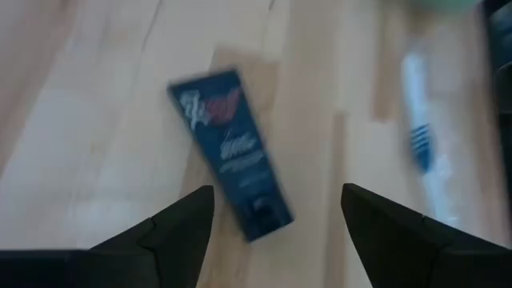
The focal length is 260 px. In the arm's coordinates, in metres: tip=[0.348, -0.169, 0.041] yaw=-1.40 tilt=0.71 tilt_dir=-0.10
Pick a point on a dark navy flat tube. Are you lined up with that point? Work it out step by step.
Dark navy flat tube: pixel (232, 154)
Going straight down, the gripper lands at: (261, 202)
Gap right in the image ≈ -0.017 m
Gap up in the image ≈ 0.026 m
Image right, in the arm's axes = (cos(yaw), sin(yaw)) = (cos(-1.40), sin(-1.40)) = (0.170, -0.985)
Image up, in the arm's axes = (-sin(yaw), cos(yaw)) = (0.985, 0.170)
Move = gap right × image right + gap up × image up = -0.017 × (0.170, -0.985) + 0.026 × (0.985, 0.170) = (0.023, 0.021) m
Goal = tip + move = (0.348, -0.169) + (0.023, 0.021) = (0.371, -0.148) m
Length of the move = √(0.023² + 0.021²) = 0.031 m
Lined up (within 0.02 m)? 0.031 ≥ 0.02, so no
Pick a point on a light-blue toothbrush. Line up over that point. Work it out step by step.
Light-blue toothbrush: pixel (420, 148)
Going straight down, the gripper lands at: (261, 202)
Gap right in the image ≈ 0.133 m
Gap up in the image ≈ 0.046 m
Image right, in the arm's axes = (cos(yaw), sin(yaw)) = (cos(-1.40), sin(-1.40)) = (0.170, -0.985)
Image up, in the arm's axes = (-sin(yaw), cos(yaw)) = (0.985, 0.170)
Move = gap right × image right + gap up × image up = 0.133 × (0.170, -0.985) + 0.046 × (0.985, 0.170) = (0.068, -0.123) m
Goal = tip + move = (0.348, -0.169) + (0.068, -0.123) = (0.416, -0.292) m
Length of the move = √(0.068² + (-0.123)²) = 0.141 m
Already lined up (within 0.02 m)? 0.141 ≥ 0.02, so no
